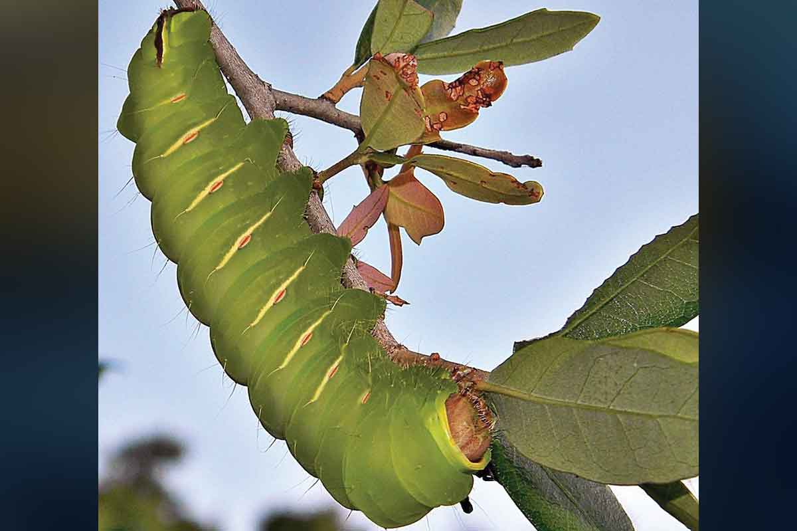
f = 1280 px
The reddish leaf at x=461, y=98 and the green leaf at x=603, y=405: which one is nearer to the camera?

It's the green leaf.

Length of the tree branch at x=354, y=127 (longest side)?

4.4 cm, roughly.

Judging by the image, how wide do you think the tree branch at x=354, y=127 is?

It's about 0.3 cm across.

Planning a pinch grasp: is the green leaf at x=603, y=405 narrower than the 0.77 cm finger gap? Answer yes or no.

no

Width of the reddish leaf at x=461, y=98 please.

That'd be about 0.8 cm.

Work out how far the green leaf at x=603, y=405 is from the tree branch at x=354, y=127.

Looks like 7.2 cm.

